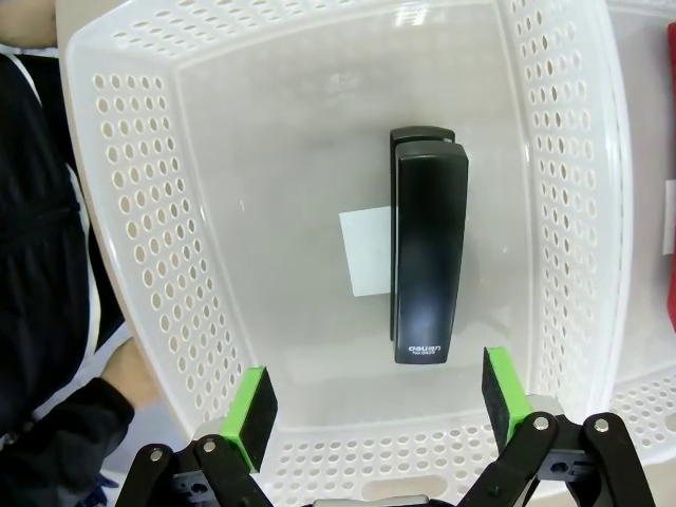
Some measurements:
<question>Checking: how far is the black stapler at column 428, row 259 from my camera right now in centimetres? Round it.</question>
<answer>16</answer>
<question>The point at column 480, row 306: more than 13 cm from the lens or not?</question>
<answer>Yes.</answer>
<question>Any idea how far the black stapler at column 428, row 259 is from the point at column 431, row 106 in centimetres? Round it.</question>
<answer>8</answer>
<question>What's the depth of the point at column 117, row 15 in this frame in centimetres? Round it.</question>
<answer>11</answer>
<question>Is the point at column 431, row 106 at a shallower depth than the point at column 43, row 249?</question>
<answer>Yes.</answer>
<question>Which one is closer up, the point at column 375, row 43 or the point at column 341, row 387?</question>
<answer>point at column 375, row 43</answer>
